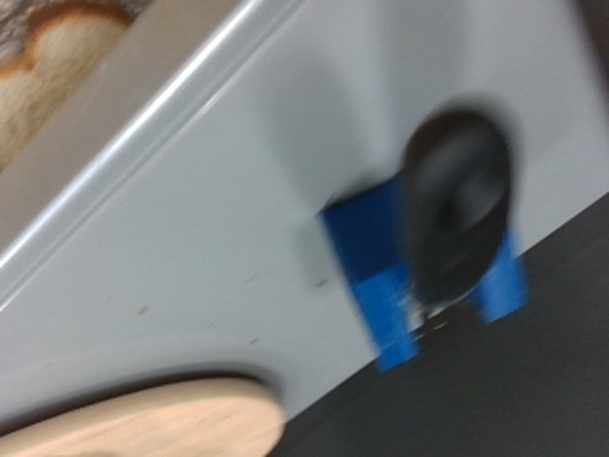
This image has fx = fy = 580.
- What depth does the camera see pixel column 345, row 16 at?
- Close to 0.147 m.
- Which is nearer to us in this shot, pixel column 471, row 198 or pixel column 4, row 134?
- Pixel column 471, row 198, it seems.
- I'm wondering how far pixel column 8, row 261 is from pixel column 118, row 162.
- They're about 0.045 m apart.
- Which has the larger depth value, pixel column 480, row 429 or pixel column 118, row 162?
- Farther: pixel column 480, row 429
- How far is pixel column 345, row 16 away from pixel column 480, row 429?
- It comes to 0.332 m.
